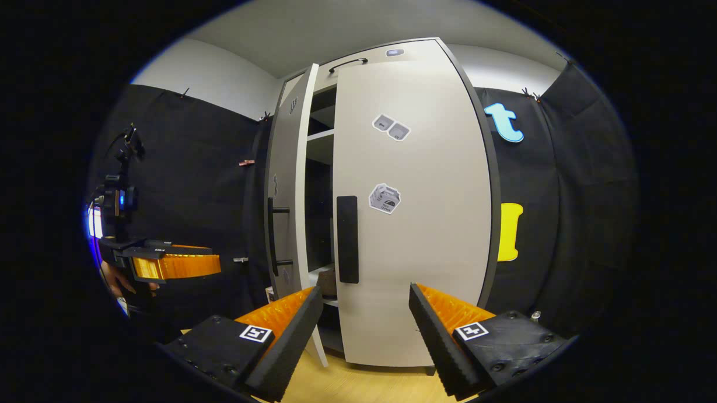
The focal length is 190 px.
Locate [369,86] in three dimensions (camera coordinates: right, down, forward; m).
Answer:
(0.017, -0.219, 0.256)

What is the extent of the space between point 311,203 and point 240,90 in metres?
1.642

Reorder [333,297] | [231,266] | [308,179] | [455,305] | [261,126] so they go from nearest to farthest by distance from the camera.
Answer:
1. [455,305]
2. [333,297]
3. [308,179]
4. [231,266]
5. [261,126]

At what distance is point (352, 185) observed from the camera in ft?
0.857

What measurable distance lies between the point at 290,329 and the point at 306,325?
22mm

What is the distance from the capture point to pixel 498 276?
25.96 inches

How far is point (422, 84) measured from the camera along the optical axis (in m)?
0.230

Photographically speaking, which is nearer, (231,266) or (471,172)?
(471,172)

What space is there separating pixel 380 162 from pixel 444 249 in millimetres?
161

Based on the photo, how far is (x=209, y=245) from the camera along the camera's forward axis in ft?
2.718

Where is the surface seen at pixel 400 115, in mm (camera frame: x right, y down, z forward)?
(61, -143, 242)

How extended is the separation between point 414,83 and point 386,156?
156 millimetres

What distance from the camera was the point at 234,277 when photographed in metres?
0.925

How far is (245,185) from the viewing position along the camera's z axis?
1144mm

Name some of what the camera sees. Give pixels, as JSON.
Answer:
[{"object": "shoe", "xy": [327, 280]}]

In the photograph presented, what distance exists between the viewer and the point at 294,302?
0.352ft

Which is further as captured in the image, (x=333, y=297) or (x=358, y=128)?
(x=333, y=297)

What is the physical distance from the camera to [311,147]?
53.0 cm
